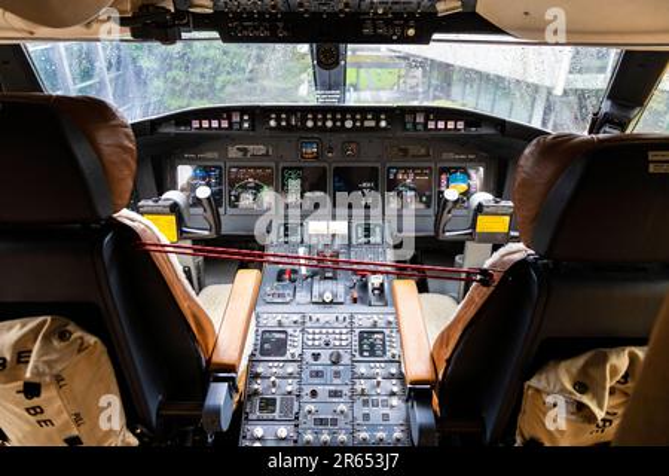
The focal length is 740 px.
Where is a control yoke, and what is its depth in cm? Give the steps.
Position in the image: (183, 211)
Edges: (141, 201), (220, 223)
Size in the image = √((220 − 141)² + (223 − 201)²) = 82 px
True size ≈ 26.2 cm
Distance from the camera = focal length × true size / size in the image = 740 × 26.2 / 82 = 236.4 cm
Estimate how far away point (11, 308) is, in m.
1.597
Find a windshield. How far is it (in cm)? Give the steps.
Position in the image: (367, 76)
Edges: (37, 67), (604, 85)
Size in the image = √((604 − 37)² + (85 − 67)²) = 567 px
True size ≈ 201.2 cm
Distance from the camera = focal length × true size / size in the image = 740 × 201.2 / 567 = 262.6 cm
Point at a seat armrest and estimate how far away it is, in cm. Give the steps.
Position in the image: (414, 335)
Edges: (402, 280), (422, 386)
Size in the image = √((422 − 402)² + (386 − 280)²) = 108 px
True size ≈ 28.3 cm
Distance from the camera = focal length × true size / size in the image = 740 × 28.3 / 108 = 193.9 cm
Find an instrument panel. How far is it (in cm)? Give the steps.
Position in the image: (329, 159)
Edges: (162, 159), (495, 162)
Size in the image = √((495 − 162)² + (162 − 159)²) = 333 px
True size ≈ 123.3 cm
Distance from the camera = focal length × true size / size in the image = 740 × 123.3 / 333 = 274.0 cm
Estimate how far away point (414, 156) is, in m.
2.733
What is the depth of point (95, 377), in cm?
159.9
